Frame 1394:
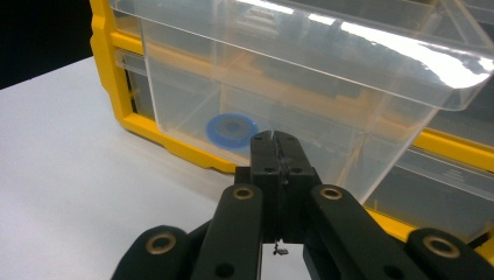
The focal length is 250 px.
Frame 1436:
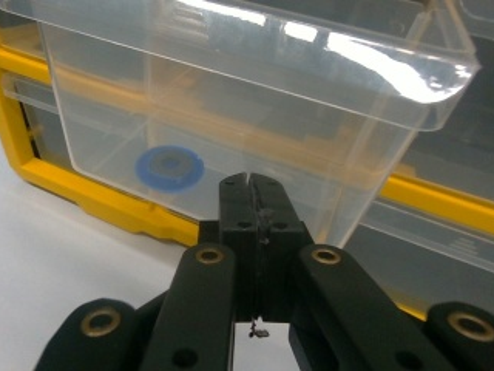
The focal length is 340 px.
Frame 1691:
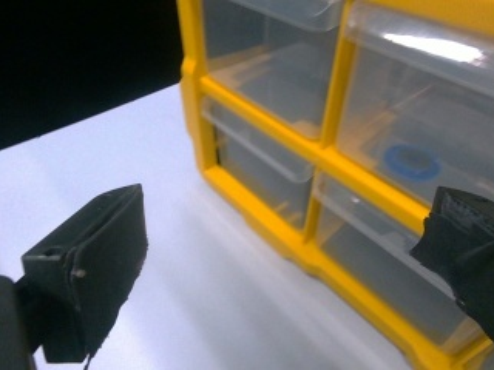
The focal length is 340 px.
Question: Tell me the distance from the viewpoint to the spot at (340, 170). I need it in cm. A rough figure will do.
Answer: 19 centimetres

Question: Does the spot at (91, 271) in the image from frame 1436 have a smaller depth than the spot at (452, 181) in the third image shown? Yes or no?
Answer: No

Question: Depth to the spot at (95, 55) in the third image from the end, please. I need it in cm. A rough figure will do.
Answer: 25 centimetres

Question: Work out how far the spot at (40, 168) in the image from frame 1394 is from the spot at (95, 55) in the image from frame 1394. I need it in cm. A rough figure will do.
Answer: 13 centimetres

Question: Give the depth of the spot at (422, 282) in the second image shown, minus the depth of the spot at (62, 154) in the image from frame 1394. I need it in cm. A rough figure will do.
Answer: -6 centimetres

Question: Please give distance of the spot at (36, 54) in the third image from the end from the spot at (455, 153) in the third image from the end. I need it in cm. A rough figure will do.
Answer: 53 centimetres

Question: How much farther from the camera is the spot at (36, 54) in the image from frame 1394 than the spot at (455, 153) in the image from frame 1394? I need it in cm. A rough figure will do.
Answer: 22 centimetres

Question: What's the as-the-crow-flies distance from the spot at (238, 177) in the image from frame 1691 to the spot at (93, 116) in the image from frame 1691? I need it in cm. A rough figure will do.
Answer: 26 centimetres

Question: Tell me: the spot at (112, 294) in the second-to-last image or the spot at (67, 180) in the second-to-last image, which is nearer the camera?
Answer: The spot at (112, 294) in the second-to-last image

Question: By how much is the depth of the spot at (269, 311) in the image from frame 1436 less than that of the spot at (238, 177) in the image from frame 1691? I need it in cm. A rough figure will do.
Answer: 22 centimetres

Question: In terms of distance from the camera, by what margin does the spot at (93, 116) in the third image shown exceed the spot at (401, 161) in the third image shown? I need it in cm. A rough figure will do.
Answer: 28 centimetres

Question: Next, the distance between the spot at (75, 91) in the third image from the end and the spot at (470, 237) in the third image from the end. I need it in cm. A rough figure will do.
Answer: 48 centimetres

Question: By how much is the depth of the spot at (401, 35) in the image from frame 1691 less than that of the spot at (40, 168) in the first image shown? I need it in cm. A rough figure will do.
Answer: 13 centimetres

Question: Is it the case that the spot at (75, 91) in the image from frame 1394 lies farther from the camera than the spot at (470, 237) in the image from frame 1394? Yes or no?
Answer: Yes

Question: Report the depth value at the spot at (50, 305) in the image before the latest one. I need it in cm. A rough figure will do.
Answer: 21 centimetres

